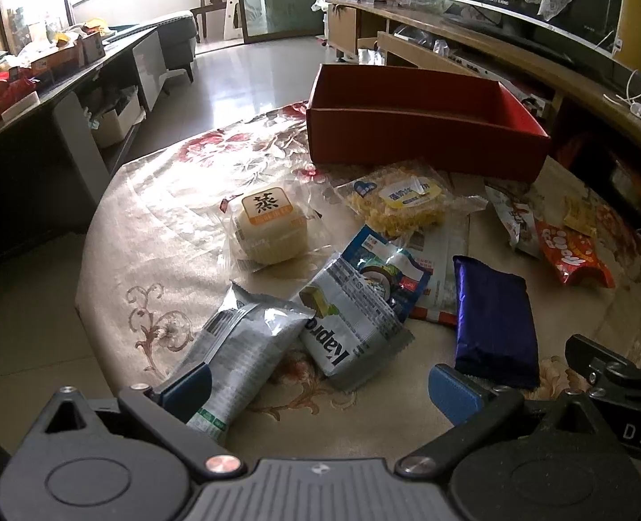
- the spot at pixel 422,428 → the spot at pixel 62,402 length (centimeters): 19
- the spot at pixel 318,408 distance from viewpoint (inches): 8
